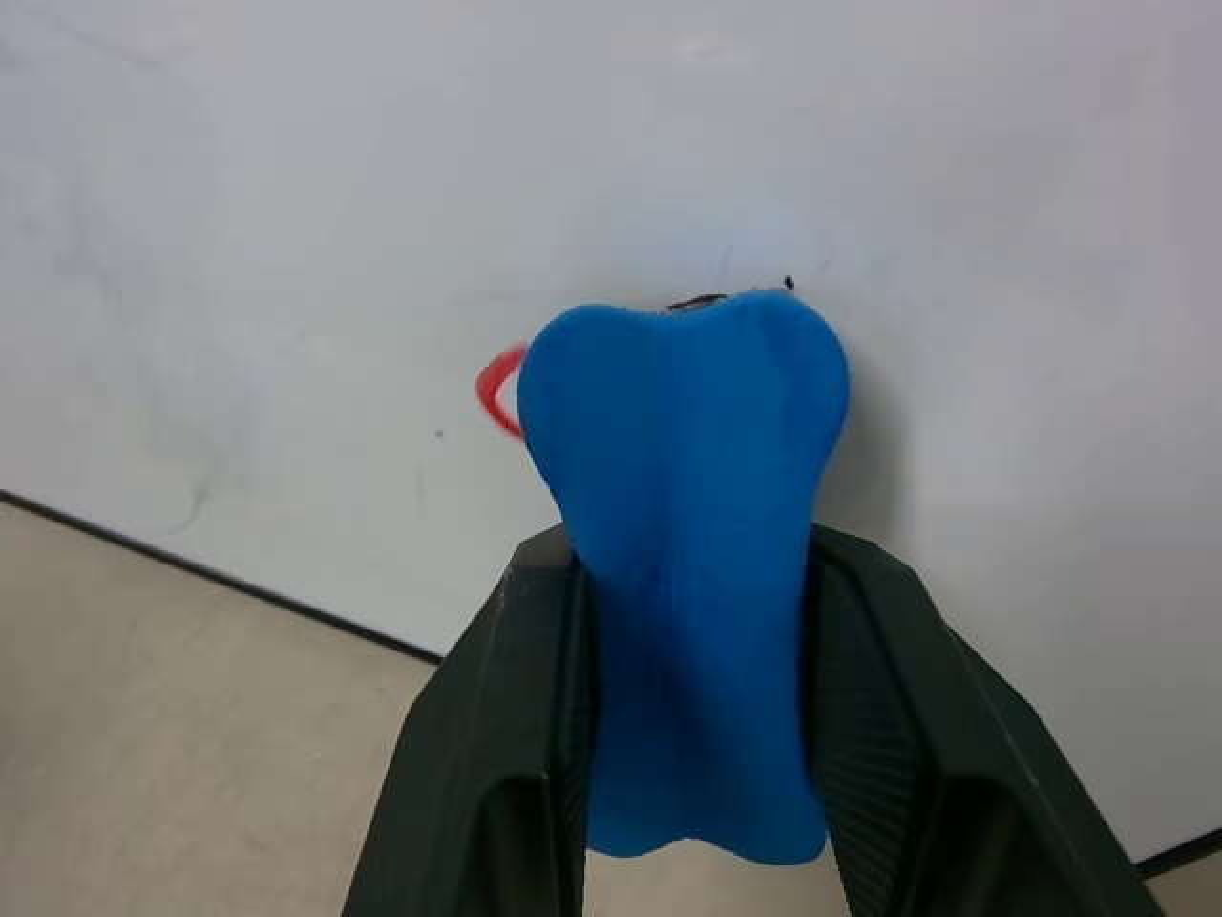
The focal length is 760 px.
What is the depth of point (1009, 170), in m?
0.08
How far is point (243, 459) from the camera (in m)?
0.15
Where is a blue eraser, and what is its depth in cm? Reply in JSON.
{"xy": [680, 430], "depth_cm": 8.0}
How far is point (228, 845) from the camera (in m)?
0.16
